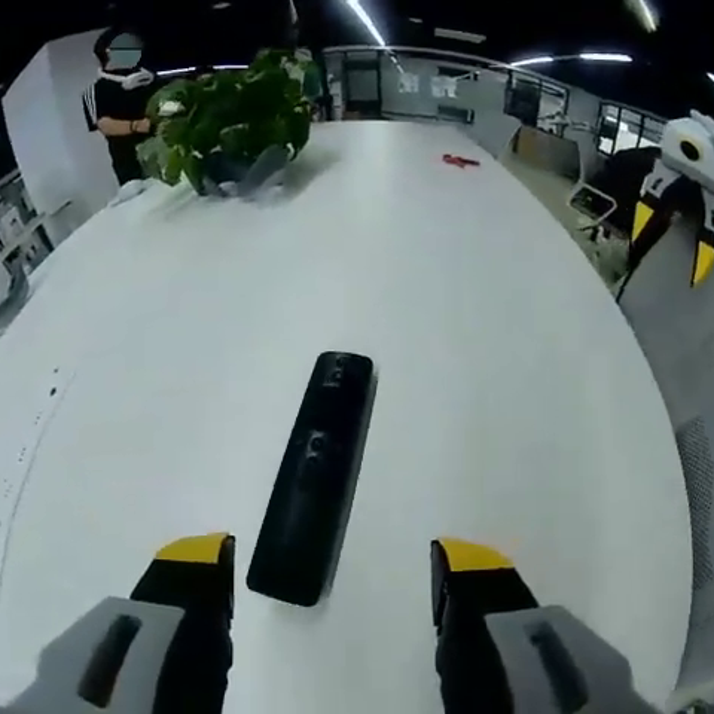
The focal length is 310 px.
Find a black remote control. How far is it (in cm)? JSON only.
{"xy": [308, 509], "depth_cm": 14.7}
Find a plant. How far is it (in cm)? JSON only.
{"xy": [275, 119], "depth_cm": 36.9}
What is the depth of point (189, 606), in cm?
6.0
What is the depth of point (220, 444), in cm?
18.5
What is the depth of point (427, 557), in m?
0.139
